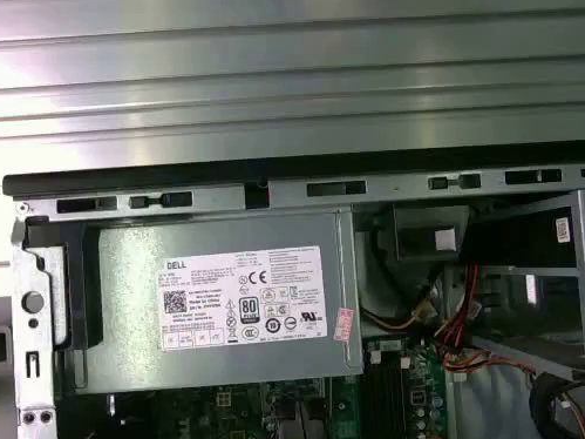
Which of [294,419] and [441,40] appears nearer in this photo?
[294,419]

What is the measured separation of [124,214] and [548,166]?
19.4 cm

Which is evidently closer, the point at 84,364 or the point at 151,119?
the point at 84,364

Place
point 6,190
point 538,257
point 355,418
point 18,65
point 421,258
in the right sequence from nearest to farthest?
point 6,190
point 421,258
point 538,257
point 355,418
point 18,65

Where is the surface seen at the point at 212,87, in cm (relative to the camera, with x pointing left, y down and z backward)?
(6.5, -10.7, -38.2)

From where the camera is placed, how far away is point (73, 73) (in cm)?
37.5

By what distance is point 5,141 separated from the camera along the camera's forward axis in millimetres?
365

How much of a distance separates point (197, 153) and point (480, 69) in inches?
9.63

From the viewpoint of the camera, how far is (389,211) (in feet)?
0.74

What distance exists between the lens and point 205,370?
0.21 m

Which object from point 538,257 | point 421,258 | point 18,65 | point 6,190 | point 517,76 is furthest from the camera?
point 517,76

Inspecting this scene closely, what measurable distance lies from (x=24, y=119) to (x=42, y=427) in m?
0.27

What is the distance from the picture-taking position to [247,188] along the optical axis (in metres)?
0.21

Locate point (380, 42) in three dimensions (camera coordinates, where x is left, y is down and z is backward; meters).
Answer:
(-0.072, -0.146, -0.397)

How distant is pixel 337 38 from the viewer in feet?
1.29

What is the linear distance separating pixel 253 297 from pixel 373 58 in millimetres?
263

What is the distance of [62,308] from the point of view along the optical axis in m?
0.19

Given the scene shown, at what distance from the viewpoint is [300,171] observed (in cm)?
20.9

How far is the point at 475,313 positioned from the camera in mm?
336

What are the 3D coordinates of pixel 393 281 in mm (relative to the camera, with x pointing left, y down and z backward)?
(-79, 49, -368)

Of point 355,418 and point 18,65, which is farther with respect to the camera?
point 18,65

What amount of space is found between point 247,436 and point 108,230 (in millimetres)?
207

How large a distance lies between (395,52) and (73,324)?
1.077 feet
